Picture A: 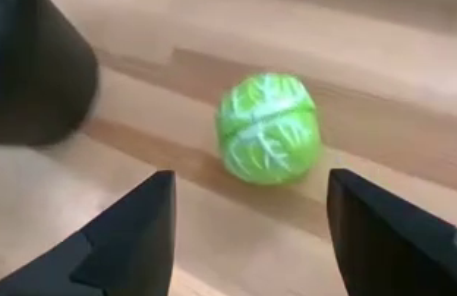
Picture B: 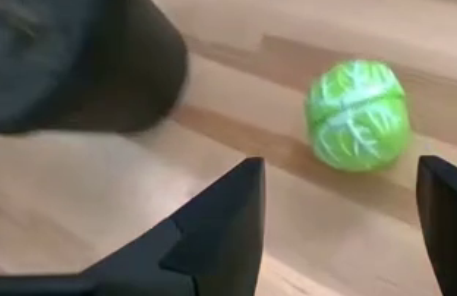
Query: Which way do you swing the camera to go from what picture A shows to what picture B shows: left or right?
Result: Left.
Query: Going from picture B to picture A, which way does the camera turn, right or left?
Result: Right.
